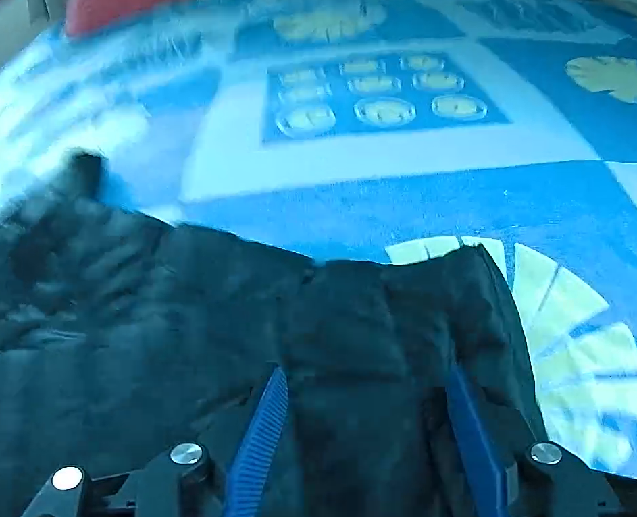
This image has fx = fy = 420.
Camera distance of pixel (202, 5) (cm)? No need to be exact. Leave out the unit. 64
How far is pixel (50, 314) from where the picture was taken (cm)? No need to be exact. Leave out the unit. 17
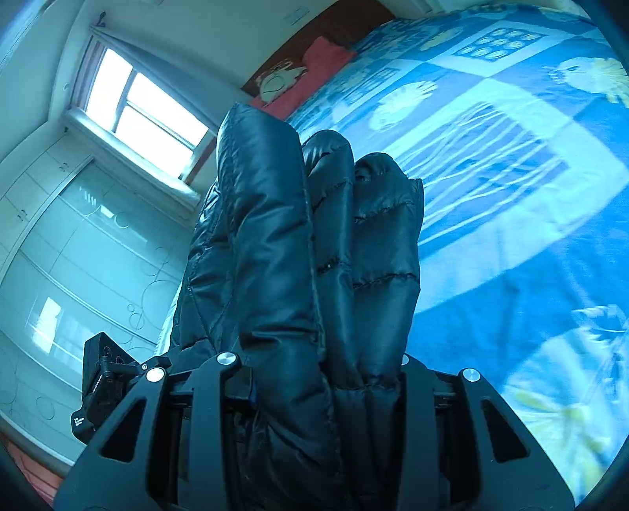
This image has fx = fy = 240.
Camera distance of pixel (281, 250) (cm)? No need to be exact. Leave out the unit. 9
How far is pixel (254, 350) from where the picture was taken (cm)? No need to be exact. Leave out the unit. 8
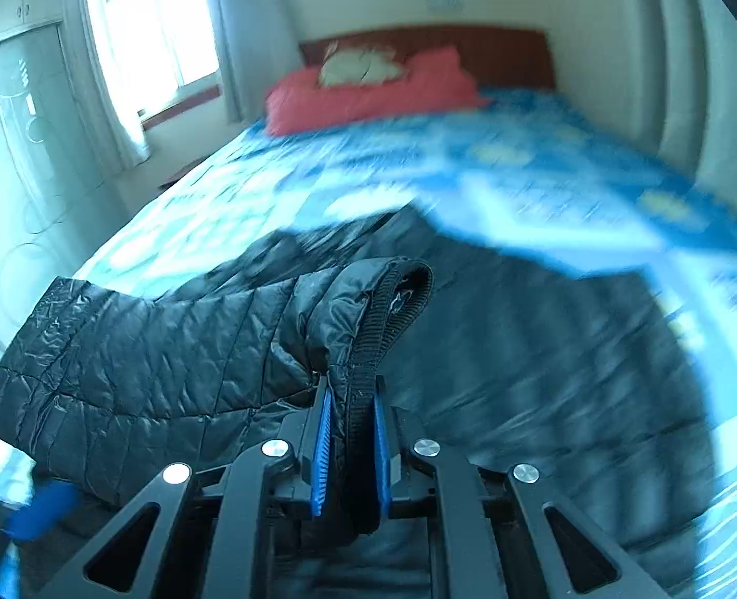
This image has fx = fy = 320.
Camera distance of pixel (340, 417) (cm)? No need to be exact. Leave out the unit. 10
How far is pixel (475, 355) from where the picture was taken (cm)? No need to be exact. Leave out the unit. 19
